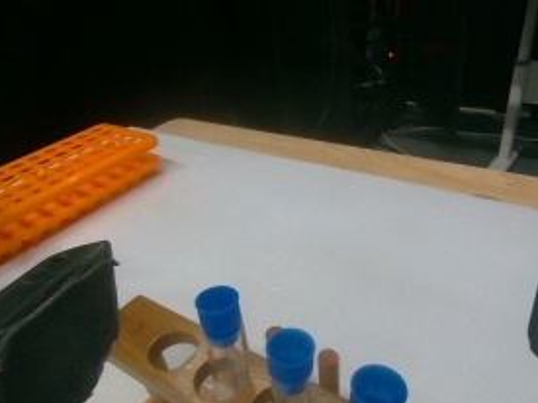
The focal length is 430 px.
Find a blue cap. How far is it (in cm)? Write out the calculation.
Location: (378, 386)
Endpoints: (351, 402), (403, 402)
Size in the image = 403 - 351 = 52 px
True size ≈ 1.5 cm
Depth = focal length · true size / size in the image = 430 · 1.5 / 52 = 12.4 cm
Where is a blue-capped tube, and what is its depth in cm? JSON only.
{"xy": [290, 347], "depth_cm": 14.0}
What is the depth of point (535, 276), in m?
0.32
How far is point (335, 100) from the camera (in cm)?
165.9
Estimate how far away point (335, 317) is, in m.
0.31
